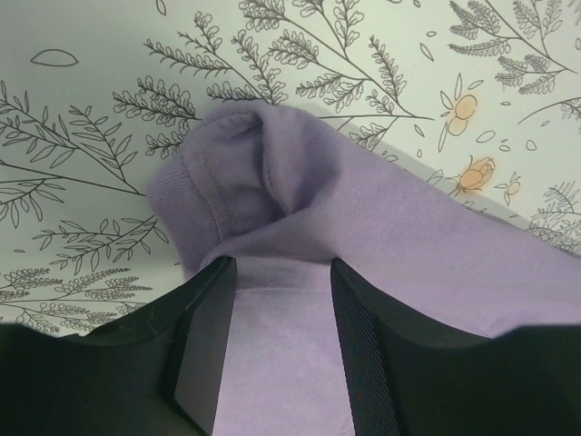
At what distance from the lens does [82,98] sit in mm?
107

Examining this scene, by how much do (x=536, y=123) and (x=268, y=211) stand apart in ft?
0.436

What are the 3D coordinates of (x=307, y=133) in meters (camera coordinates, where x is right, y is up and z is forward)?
(0.009, 0.032, 0.132)

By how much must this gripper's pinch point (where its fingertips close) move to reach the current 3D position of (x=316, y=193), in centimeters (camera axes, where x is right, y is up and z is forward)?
(1.5, 2.9, -0.5)

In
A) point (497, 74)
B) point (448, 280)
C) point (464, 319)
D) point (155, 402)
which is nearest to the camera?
point (155, 402)

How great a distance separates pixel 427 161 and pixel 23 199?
0.517ft

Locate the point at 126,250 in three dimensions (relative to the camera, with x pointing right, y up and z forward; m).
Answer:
(-0.061, -0.011, 0.139)

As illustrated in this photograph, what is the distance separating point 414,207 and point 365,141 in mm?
41

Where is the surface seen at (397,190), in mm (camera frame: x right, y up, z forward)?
(49, 13, 154)

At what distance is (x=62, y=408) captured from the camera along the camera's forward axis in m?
0.041

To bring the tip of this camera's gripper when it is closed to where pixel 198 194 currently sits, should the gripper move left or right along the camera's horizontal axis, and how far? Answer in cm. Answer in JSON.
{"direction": "left", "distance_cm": 3.1}

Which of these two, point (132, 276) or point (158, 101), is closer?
point (158, 101)

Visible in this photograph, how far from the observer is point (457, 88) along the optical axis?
5.63 inches

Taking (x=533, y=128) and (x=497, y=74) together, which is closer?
(x=497, y=74)

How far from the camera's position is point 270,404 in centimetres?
22.4

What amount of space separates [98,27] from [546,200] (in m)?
0.226

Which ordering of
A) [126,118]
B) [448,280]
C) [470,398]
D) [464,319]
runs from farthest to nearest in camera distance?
[464,319], [448,280], [126,118], [470,398]

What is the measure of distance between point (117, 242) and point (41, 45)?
2.71 inches

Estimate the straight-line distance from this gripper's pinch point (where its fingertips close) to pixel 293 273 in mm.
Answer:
20

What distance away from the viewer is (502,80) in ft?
0.482

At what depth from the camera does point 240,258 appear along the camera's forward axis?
0.156 meters

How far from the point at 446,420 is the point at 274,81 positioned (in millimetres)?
107

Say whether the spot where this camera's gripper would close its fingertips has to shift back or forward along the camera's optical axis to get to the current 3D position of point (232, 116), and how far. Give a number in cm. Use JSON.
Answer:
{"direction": "back", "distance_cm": 2.8}

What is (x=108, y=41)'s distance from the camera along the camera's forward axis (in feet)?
0.334

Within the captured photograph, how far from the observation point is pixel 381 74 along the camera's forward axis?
0.430 ft

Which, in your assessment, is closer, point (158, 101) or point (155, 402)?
point (155, 402)

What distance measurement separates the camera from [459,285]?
204mm
